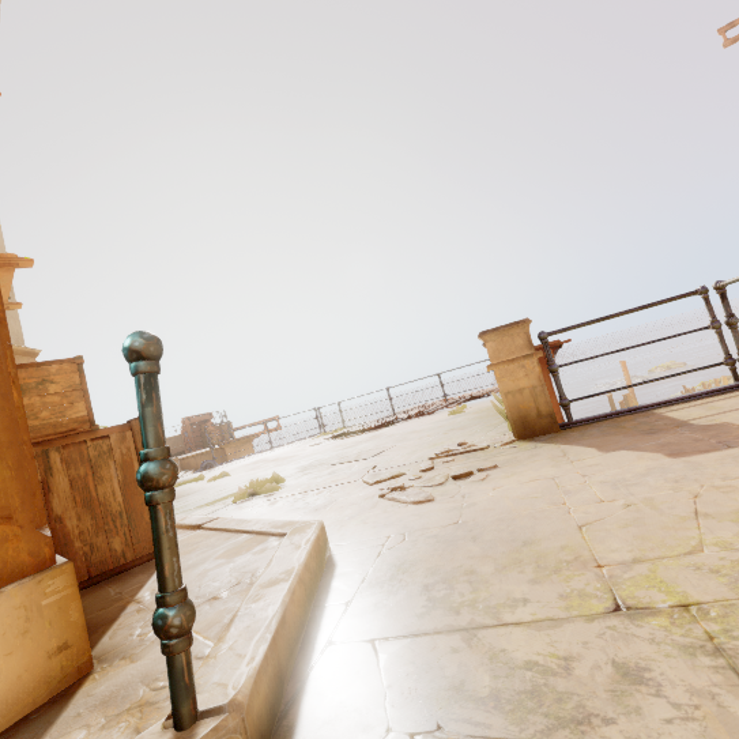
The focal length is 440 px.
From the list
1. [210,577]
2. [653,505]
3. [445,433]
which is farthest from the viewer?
[445,433]

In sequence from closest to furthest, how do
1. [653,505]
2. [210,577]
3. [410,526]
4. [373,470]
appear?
[653,505]
[210,577]
[410,526]
[373,470]

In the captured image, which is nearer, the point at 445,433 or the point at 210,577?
the point at 210,577

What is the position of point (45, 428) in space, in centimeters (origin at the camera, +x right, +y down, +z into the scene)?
(-216, 38, 284)

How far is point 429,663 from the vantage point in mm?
1392

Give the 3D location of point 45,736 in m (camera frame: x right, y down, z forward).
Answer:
(-0.93, 1.05, 1.25)

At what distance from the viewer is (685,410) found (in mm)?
3897

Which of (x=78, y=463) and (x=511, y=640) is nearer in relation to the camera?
(x=511, y=640)

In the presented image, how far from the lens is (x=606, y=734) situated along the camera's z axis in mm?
995

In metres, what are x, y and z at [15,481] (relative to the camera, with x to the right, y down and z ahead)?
(-1.30, 0.41, 1.57)

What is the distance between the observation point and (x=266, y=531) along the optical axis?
288 cm

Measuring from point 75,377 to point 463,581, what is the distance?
2.85 m

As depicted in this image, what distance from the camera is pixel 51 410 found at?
2877 millimetres

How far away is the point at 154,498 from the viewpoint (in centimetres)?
113

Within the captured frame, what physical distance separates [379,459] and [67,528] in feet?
12.7

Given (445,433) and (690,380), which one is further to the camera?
(690,380)

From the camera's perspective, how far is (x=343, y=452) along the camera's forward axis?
26.5ft

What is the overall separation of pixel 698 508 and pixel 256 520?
106 inches

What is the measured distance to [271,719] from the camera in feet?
4.17

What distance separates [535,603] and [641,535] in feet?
2.05

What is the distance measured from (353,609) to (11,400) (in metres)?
1.60

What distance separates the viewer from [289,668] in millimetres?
1511

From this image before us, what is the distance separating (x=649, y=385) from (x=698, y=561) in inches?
2699
